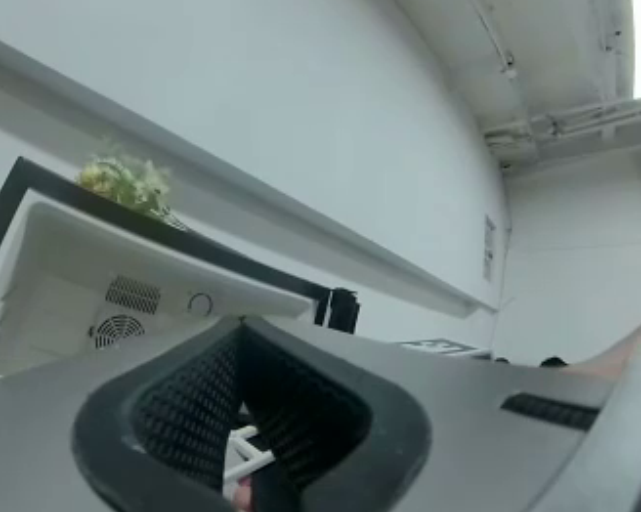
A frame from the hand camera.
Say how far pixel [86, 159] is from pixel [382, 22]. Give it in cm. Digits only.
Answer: 158.6
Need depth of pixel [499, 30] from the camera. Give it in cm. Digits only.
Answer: 165.2
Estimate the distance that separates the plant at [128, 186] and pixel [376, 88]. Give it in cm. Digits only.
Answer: 120.8
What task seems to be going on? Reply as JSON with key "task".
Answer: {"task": "unclear"}
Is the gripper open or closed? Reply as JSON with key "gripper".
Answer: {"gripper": "unclear"}
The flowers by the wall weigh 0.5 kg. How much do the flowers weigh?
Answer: The flowers weigh 0.5 kg.
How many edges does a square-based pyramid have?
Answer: Eight edges
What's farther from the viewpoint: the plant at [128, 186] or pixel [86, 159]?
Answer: pixel [86, 159]
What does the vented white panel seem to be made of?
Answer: Probably plastic
